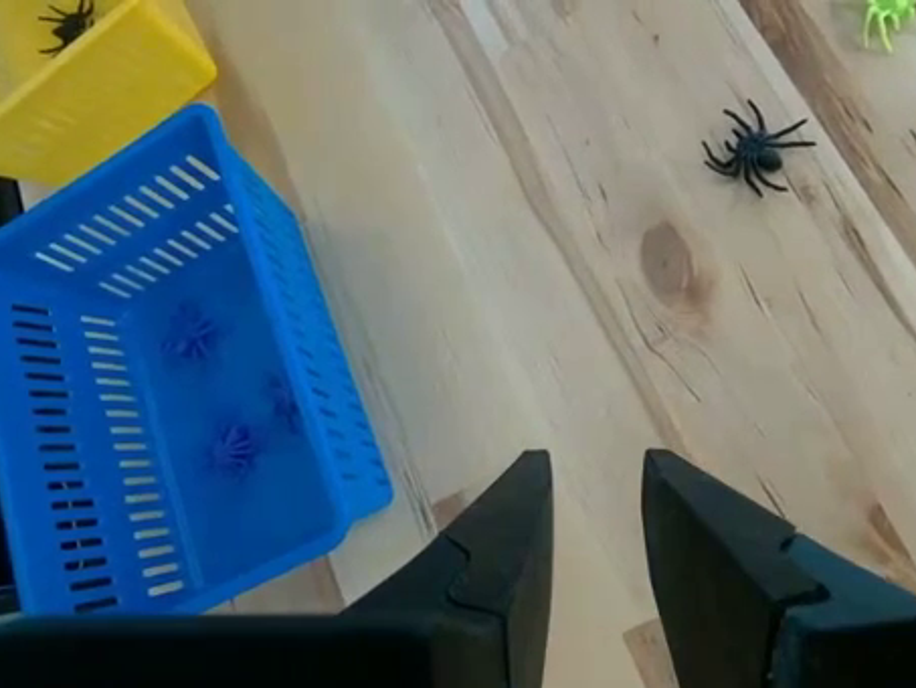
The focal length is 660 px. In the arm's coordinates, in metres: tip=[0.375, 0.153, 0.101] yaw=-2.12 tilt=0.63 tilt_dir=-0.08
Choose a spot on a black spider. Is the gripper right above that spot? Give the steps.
Black spider: at (757, 158)
Spot straight below the gripper: (680, 486)
Gap right in the image ≈ 0.029 m
Gap up in the image ≈ 0.108 m
Image right, in the arm's axes = (cos(yaw), sin(yaw)) = (cos(-2.12), sin(-2.12)) = (-0.522, -0.853)
Image up, in the arm's axes = (-sin(yaw), cos(yaw)) = (0.853, -0.522)
Move = gap right * image right + gap up * image up = 0.029 * (-0.522, -0.853) + 0.108 * (0.853, -0.522) = (0.077, -0.081) m
Goal = tip + move = (0.375, 0.153) + (0.077, -0.081) = (0.452, 0.072) m
Length of the move = sqrt(0.077^2 + (-0.081)^2) = 0.112 m
Lined up (within 0.02 m)? 0.112 >= 0.02, so no
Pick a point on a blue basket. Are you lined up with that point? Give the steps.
Blue basket: at (191, 474)
Spot straight below the gripper: (680, 486)
Gap right in the image ≈ -0.189 m
Gap up in the image ≈ 0.004 m
Image right, in the arm's axes = (cos(yaw), sin(yaw)) = (cos(-2.12), sin(-2.12)) = (-0.522, -0.853)
Image up, in the arm's axes = (-sin(yaw), cos(yaw)) = (0.853, -0.522)
Move = gap right * image right + gap up * image up = -0.189 * (-0.522, -0.853) + 0.004 * (0.853, -0.522) = (0.102, 0.159) m
Goal = tip + move = (0.375, 0.153) + (0.102, 0.159) = (0.477, 0.312) m
Length of the move = sqrt(0.102^2 + 0.159^2) = 0.189 m
Lined up (within 0.02 m)? 0.189 >= 0.02, so no
